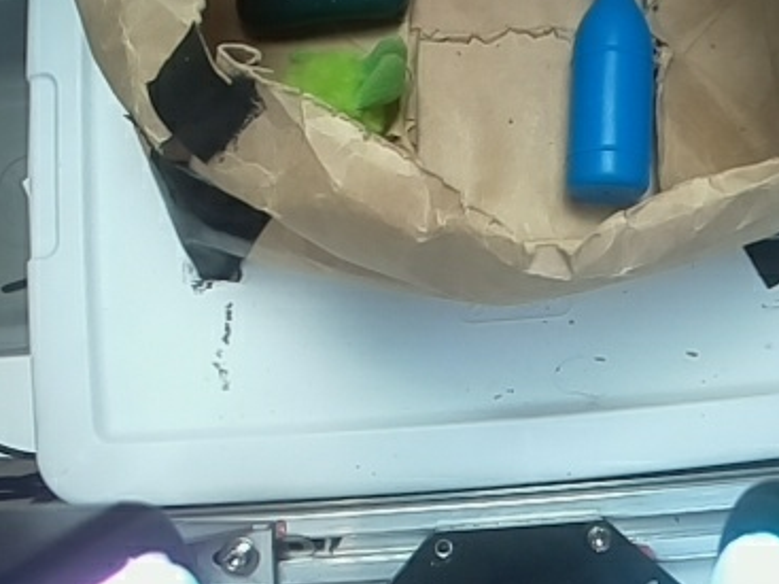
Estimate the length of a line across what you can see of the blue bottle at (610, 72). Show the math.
Physical size: about 3.2 cm
Opposite edges: (572, 72), (654, 72)
Apparent size = 654 - 572 = 82 px
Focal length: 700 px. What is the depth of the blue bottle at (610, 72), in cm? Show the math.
Depth = focal length * physical size / apparent size = 700 * 3.2 / 82 = 27.3 cm
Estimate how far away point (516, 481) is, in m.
0.280
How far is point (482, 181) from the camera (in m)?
0.293
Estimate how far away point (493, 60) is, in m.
0.298
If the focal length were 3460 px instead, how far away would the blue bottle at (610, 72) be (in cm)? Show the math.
Depth = focal length * physical size / apparent size = 3460 * 3.2 / 82 = 135.0 cm
